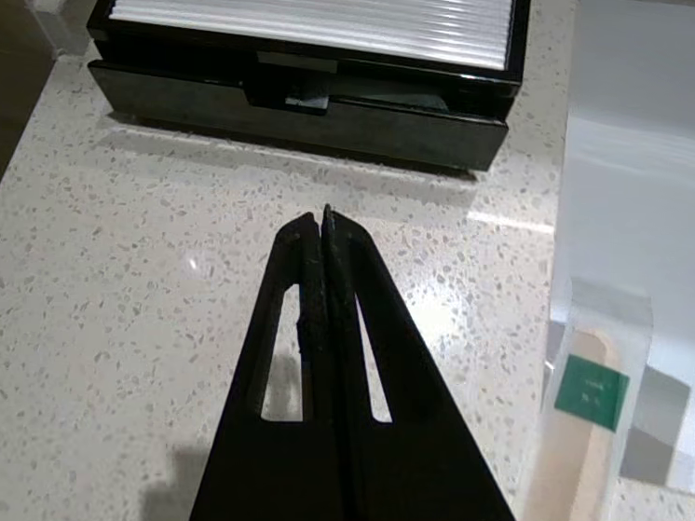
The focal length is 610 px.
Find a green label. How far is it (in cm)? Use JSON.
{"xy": [591, 395], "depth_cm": 28.4}
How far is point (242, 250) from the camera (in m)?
0.33
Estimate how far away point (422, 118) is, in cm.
29.2
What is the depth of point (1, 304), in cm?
33.3
